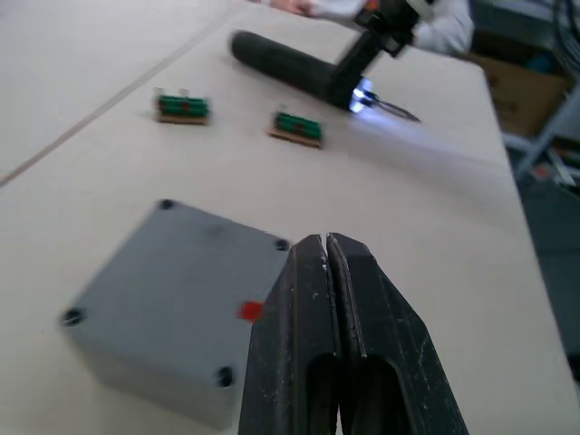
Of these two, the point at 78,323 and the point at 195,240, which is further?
the point at 195,240

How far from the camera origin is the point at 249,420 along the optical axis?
2.10 inches

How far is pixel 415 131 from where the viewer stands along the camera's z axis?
1.285 ft

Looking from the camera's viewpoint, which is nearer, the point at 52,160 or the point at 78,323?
the point at 78,323

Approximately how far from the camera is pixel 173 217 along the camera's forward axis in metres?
0.17

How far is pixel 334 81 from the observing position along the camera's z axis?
0.36 meters

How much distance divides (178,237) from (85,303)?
4.7 centimetres

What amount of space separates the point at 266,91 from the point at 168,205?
0.810ft

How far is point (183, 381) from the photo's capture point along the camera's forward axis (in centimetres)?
13.0

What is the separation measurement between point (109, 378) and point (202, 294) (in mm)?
58

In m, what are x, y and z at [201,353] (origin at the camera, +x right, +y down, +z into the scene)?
(-0.032, 0.051, 0.131)

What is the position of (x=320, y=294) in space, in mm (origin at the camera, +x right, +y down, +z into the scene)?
(6, 15, 68)

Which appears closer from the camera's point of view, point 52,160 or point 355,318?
point 355,318

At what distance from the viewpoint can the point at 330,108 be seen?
390 mm

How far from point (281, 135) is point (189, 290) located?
21.1 centimetres

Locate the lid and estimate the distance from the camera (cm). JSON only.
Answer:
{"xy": [173, 273], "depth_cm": 15.3}

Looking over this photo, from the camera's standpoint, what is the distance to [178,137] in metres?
0.30

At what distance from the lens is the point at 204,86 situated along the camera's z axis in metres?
0.37
